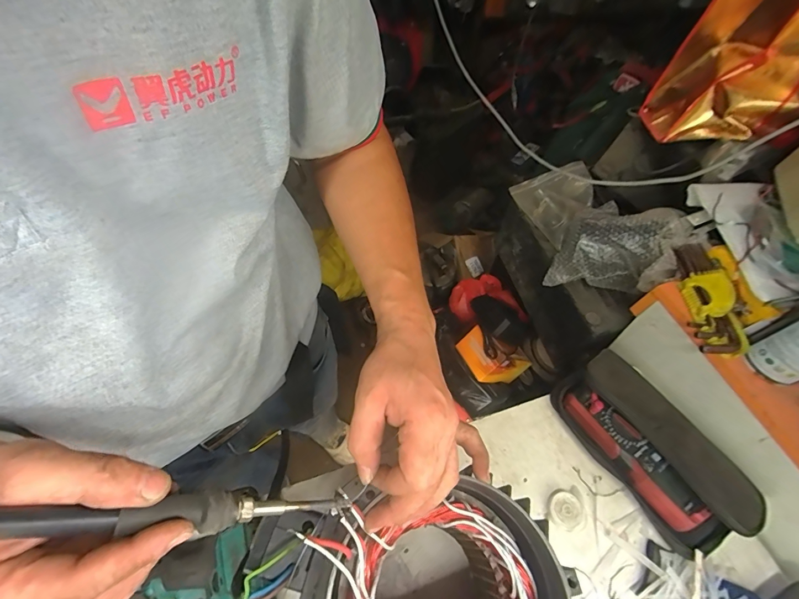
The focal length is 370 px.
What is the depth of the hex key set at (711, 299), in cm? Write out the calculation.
Edges: (695, 243), (727, 355)
Actual span ~ 15.5 cm
Span in pixels = sqrt((727 - 695)**2 + (355 - 243)**2) = 116 px
Distance from the camera = focal length * actual span / span in pixels = 370 * 15.5 / 116 = 49.4 cm
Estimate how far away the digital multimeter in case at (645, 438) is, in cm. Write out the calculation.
Edges: (586, 365), (756, 535)
Actual span ~ 30.7 cm
Span in pixels = sqrt((756 - 586)**2 + (535 - 365)**2) = 240 px
Distance from the camera = focal length * actual span / span in pixels = 370 * 30.7 / 240 = 47.3 cm
